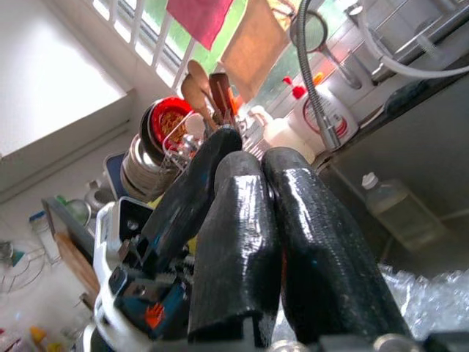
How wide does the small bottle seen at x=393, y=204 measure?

I'd estimate 3.2 in.

